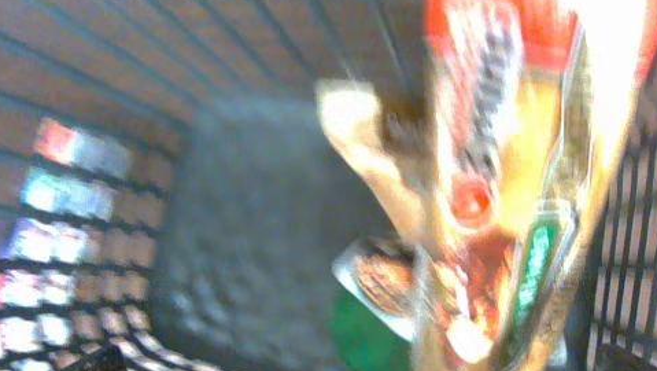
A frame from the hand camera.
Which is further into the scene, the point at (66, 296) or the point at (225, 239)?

The point at (225, 239)

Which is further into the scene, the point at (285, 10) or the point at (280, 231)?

The point at (280, 231)

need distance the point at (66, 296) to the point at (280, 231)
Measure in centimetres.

Approx. 17.0 cm

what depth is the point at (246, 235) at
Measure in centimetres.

Approx. 40.9 cm

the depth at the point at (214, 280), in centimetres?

Approx. 41.1 cm

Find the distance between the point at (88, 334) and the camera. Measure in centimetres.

Approx. 36.1 cm

